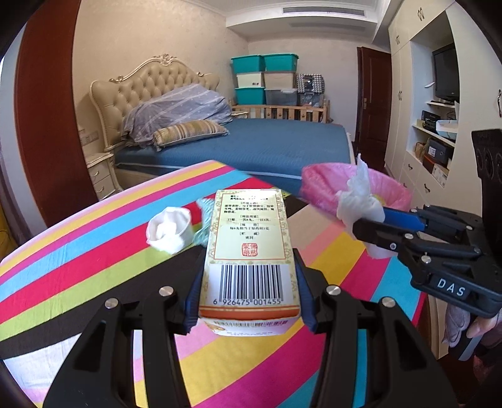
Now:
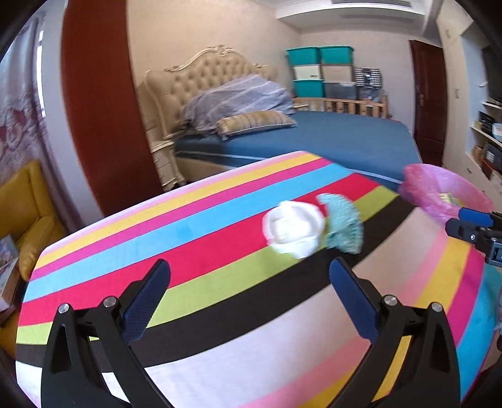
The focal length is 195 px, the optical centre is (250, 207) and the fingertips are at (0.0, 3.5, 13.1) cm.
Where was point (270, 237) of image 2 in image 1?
[148, 237]
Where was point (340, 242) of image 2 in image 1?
[203, 239]
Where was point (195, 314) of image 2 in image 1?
[96, 298]
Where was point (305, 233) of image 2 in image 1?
[173, 232]
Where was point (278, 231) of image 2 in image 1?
[157, 232]
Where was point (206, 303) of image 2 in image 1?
[104, 289]
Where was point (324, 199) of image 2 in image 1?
[200, 202]
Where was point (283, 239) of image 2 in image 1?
[159, 238]
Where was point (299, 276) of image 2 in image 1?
[169, 267]
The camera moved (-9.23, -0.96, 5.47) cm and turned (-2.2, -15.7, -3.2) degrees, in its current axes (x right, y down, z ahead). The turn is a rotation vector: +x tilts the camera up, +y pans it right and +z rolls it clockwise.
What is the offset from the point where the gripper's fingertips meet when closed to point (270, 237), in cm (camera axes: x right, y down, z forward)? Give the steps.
Same point in image 1: (148, 237)
Lens distortion: too large to triangulate
Depth by eye ≈ 21.7 cm
Right of the camera = (x - centre x) * depth / focal length = (270 - 250) * 21.7 / 195 = 2.2 cm
Down from the camera = (y - centre y) * depth / focal length = (237 - 207) * 21.7 / 195 = 3.3 cm
Offset = (right, down, depth) - fingertips = (2.2, 3.3, 21.7) - (0.0, 3.5, 13.1) = (2.2, -0.2, 8.6) cm
If I closed now, would that point be between the fingertips? no
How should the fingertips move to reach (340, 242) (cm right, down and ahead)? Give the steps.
Same point in image 1: (203, 239)
Lens distortion: too large to triangulate
Depth by eye ≈ 19.5 cm
Right of the camera ≈ 9.9 cm
Down from the camera ≈ 3.9 cm
Offset = (right, down, depth) - fingertips = (9.9, 3.9, 19.5) - (0.0, 3.5, 13.1) = (9.9, 0.4, 6.4) cm
If I closed now, would that point be between the fingertips? no
